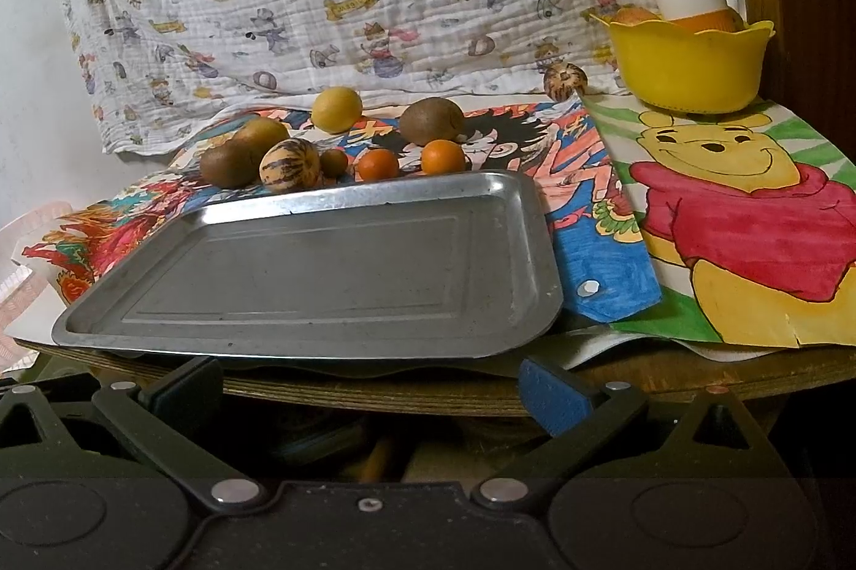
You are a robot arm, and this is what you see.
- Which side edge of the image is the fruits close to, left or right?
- left
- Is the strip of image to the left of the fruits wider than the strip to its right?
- no
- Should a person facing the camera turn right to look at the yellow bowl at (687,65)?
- no
